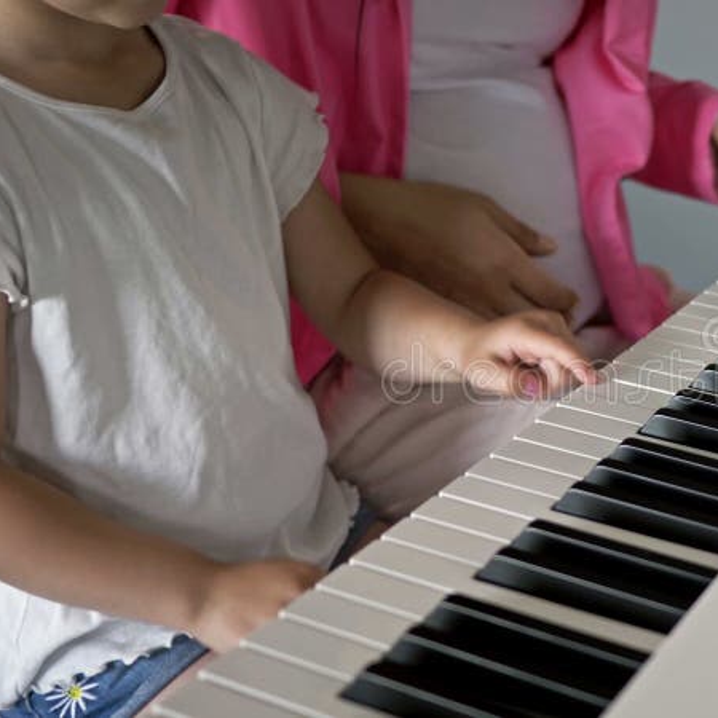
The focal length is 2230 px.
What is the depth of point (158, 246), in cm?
112.9
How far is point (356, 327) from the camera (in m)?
1.244
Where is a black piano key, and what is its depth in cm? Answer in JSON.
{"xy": [522, 650], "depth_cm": 88.5}
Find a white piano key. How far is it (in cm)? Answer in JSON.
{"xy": [498, 595], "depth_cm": 91.6}
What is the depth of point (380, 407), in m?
1.313
